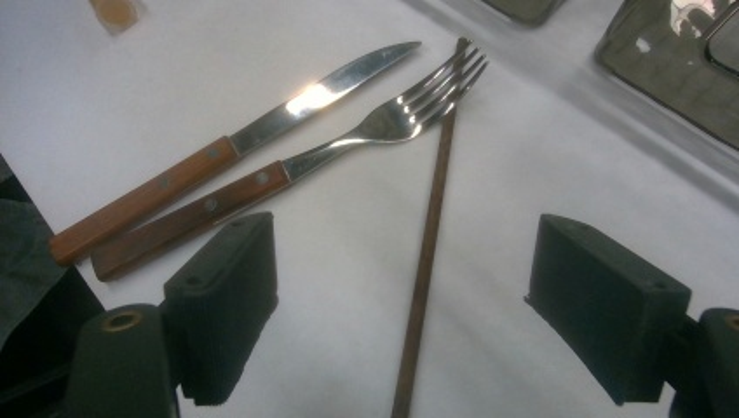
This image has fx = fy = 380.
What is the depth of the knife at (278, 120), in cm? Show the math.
True span ≈ 20.3 cm
Opposite edges: (52, 255), (412, 42)
Apparent span = √((412 - 52)² + (255 - 42)²) = 418 px
Distance from the camera = focal length · true span / apparent span = 380 · 20.3 / 418 = 18.5 cm
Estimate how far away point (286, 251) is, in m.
0.174
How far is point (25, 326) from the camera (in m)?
0.212
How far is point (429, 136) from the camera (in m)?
0.182
